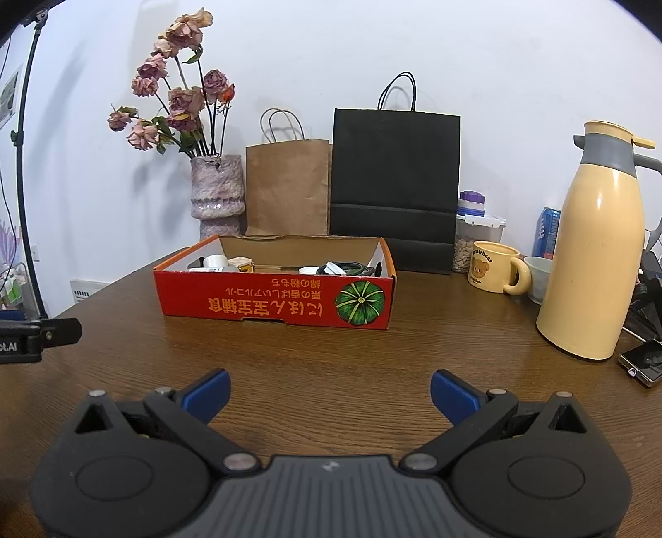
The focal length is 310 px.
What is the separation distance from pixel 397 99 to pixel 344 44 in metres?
0.192

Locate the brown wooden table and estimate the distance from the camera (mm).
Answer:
(331,356), 325 mm

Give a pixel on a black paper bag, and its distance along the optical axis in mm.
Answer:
(395, 182), 549 mm

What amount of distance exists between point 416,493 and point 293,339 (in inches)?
12.41

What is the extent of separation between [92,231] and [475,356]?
122.4cm

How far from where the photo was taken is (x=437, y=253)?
0.578 metres

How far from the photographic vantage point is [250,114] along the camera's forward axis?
2.095ft

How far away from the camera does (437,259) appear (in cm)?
58.1

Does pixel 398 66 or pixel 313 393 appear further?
pixel 398 66

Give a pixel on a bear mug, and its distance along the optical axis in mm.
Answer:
(495, 267), 488 mm

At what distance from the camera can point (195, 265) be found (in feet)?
1.572

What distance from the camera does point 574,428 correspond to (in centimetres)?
6.0

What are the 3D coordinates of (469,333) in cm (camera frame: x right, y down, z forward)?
(17.8, 4.5, 37.1)

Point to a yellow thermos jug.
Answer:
(598, 248)

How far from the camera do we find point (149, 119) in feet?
2.225

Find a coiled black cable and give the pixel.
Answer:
[352,268]

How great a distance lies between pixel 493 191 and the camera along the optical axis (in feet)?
2.007

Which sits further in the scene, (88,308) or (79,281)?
(79,281)

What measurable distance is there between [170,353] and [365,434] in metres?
0.234

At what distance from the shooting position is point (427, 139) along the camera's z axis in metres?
0.505

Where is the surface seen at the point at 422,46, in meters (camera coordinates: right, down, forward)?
(0.205, -0.577, 0.506)

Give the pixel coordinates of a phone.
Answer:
(644, 362)

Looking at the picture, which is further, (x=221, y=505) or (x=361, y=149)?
(x=361, y=149)
